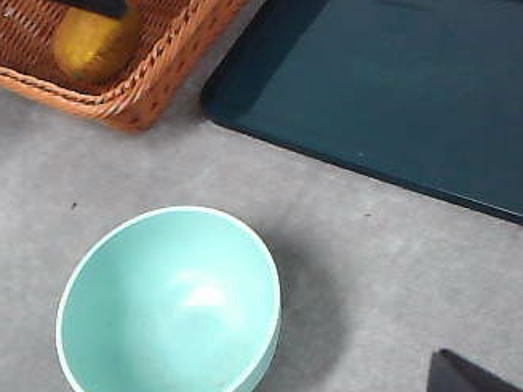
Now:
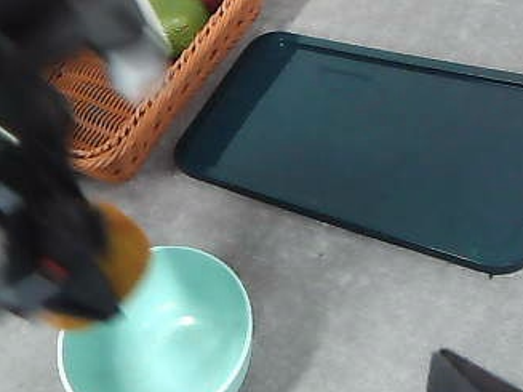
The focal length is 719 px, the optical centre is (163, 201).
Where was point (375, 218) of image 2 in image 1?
[432, 173]
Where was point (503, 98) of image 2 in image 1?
out of view
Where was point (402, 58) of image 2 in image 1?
out of view
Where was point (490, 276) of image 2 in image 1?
out of view
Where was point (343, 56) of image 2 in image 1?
out of view
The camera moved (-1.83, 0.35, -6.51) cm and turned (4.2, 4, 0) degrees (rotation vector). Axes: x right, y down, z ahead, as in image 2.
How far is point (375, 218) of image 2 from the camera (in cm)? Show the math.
Match in image 1: (432, 173)
Lens distortion: small
With the camera's turn undone = (432, 173) rotated by (-4.2, -4, 0) degrees = (376, 226)
Disparity in y = 226 − 218 = 8 px, too small to triangulate
Depth by eye ≈ 48.5 cm
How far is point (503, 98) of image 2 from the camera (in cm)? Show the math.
Match in image 1: out of view, so can't triangulate
Depth by eye ≈ 51.5 cm
